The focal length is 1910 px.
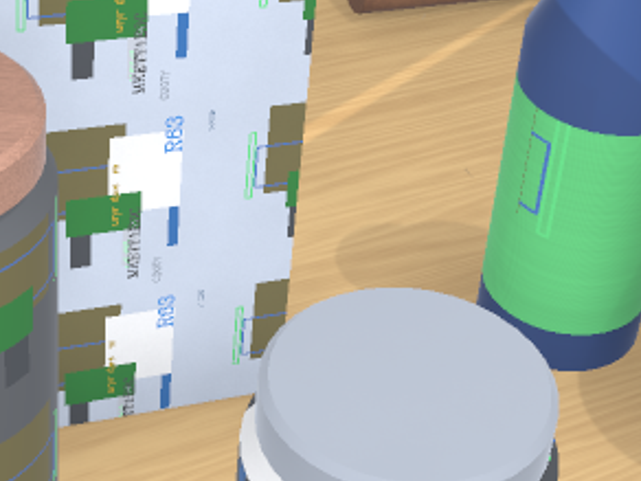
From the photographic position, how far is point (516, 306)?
571mm

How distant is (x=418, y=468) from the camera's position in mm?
393

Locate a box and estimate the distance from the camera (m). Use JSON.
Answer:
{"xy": [145, 49], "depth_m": 0.472}

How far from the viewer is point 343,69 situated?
0.699m

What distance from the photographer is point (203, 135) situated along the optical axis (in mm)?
494

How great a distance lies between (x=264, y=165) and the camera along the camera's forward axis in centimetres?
50.7
